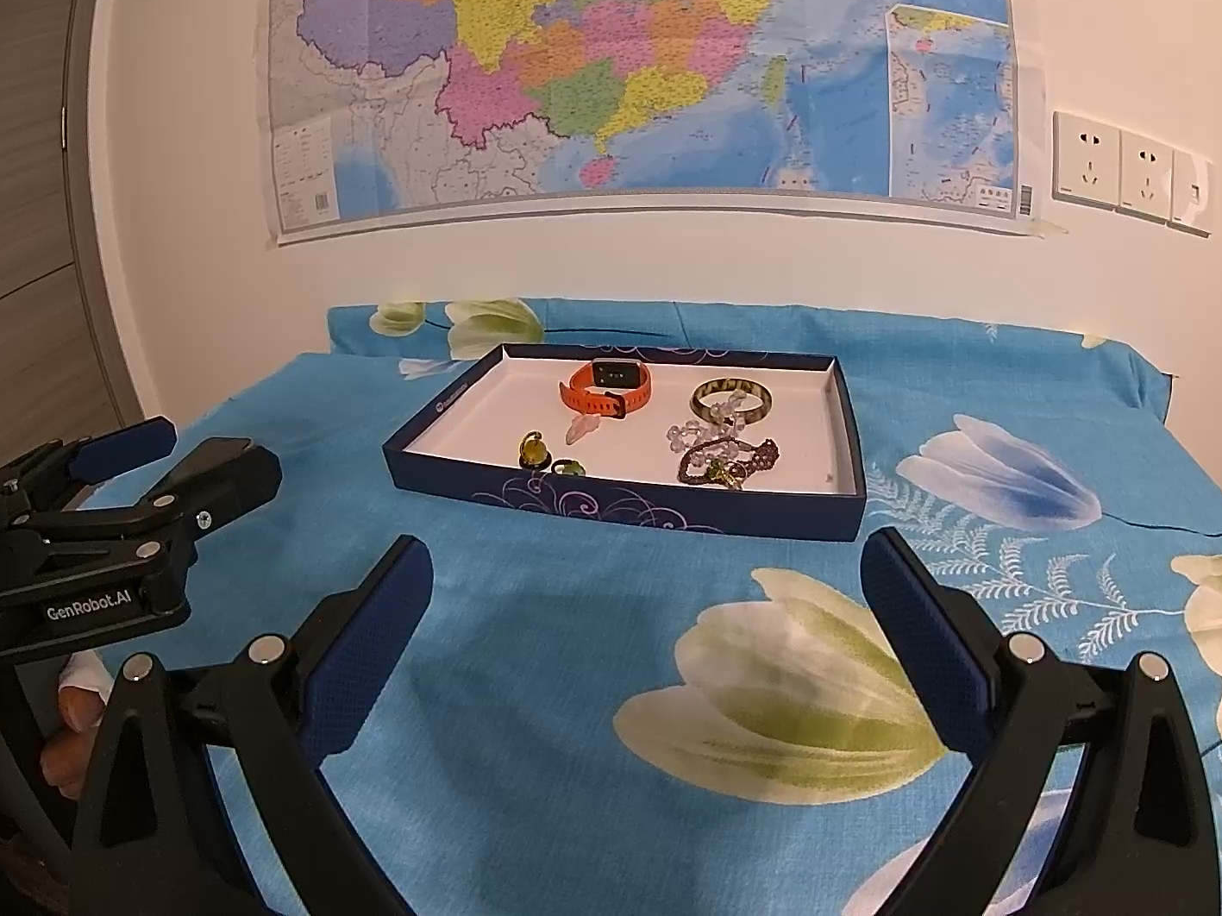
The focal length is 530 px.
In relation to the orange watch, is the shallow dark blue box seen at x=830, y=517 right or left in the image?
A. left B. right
B. right
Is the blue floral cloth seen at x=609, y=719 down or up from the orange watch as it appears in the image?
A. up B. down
B. down
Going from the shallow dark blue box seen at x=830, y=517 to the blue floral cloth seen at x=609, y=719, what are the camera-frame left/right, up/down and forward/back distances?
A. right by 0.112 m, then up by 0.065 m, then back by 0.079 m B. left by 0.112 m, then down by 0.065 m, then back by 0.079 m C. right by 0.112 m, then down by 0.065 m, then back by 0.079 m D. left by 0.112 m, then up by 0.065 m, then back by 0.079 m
B. left by 0.112 m, then down by 0.065 m, then back by 0.079 m
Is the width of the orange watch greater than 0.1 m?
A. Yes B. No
B. No
